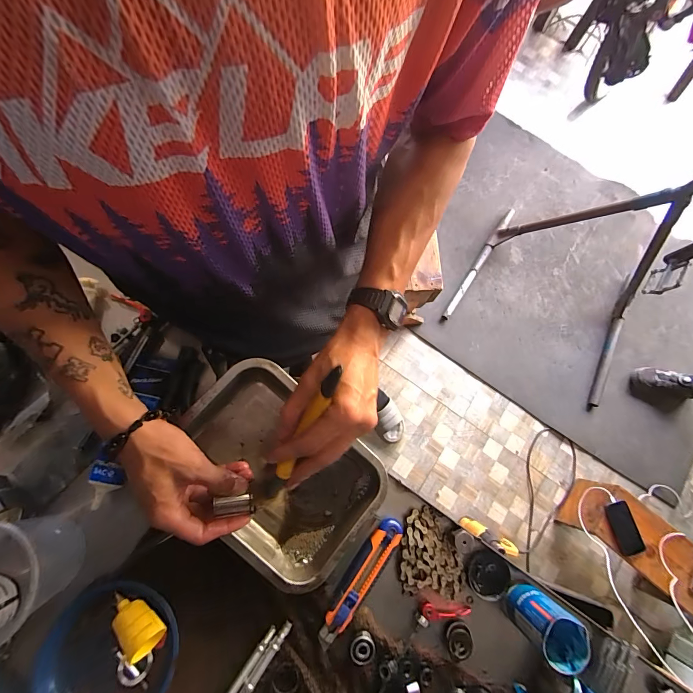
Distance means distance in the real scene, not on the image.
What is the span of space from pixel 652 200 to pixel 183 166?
140.6cm

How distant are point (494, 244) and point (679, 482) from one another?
1.273 meters

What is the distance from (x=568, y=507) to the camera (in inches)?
52.11

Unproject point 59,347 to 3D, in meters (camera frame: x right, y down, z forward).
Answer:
(-0.248, 0.001, 0.292)

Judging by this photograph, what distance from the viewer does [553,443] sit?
1.430 metres

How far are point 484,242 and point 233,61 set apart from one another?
164.6 cm

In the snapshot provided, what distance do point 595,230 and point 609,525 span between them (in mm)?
1328

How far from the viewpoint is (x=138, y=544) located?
43.1 cm

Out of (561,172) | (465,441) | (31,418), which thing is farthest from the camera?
(561,172)

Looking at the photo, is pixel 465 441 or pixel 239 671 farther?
pixel 465 441

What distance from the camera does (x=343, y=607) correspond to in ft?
1.341

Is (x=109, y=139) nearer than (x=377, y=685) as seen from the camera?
Yes

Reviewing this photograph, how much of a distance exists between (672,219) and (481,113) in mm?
1245

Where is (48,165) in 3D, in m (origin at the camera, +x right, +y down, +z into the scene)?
(-0.161, -0.098, 0.183)

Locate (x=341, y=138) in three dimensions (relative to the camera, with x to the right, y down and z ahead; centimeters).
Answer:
(-0.4, -14.1, 22.9)

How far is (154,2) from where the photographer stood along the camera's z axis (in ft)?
0.452

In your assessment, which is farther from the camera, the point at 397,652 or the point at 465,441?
the point at 465,441

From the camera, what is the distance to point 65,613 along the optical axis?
1.289 feet

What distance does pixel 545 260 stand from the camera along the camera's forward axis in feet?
5.389

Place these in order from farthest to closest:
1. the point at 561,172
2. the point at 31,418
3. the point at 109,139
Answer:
the point at 561,172
the point at 31,418
the point at 109,139

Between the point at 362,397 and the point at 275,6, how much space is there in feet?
0.846

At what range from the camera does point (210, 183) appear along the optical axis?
0.214 meters

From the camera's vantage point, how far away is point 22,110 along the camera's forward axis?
157 mm
